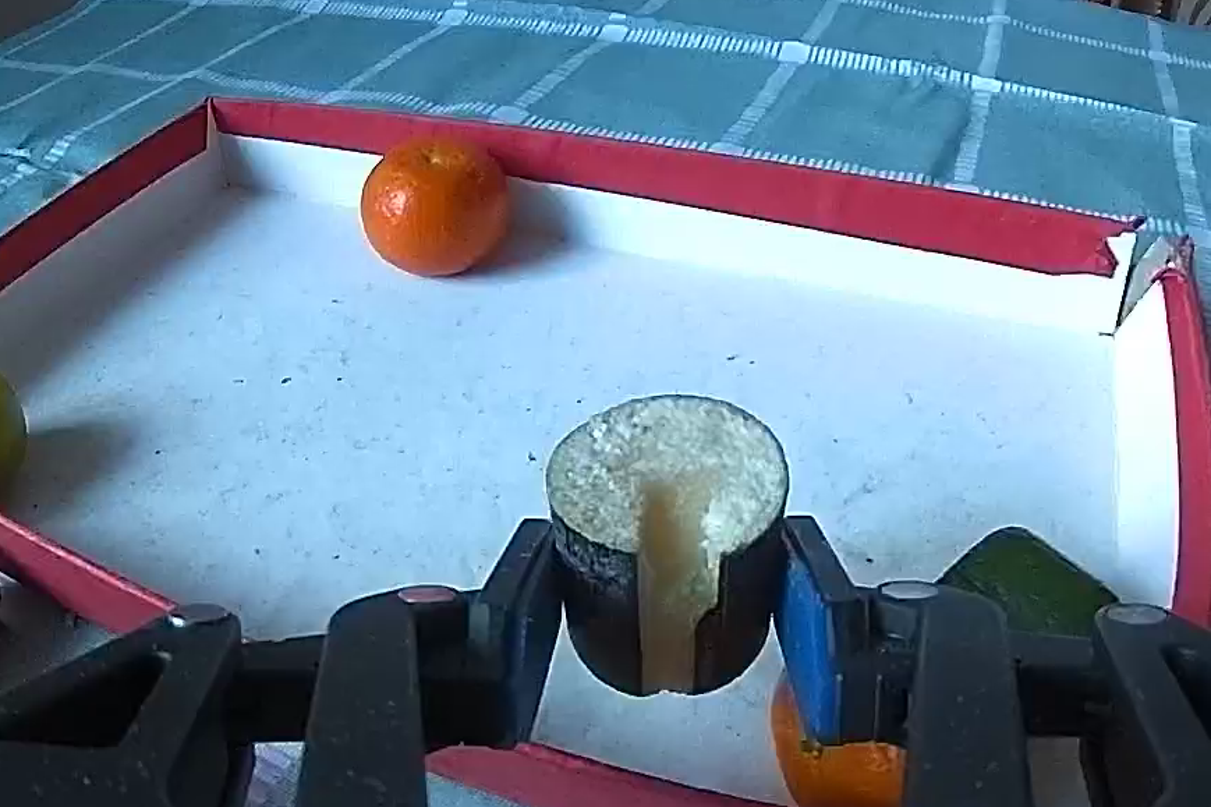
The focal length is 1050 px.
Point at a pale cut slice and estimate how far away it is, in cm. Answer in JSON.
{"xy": [672, 484], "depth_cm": 12.9}
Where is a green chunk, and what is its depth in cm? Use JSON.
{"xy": [1043, 590], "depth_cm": 17.0}
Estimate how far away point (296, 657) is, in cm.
8.8
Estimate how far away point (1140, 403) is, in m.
0.246
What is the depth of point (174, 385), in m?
0.262
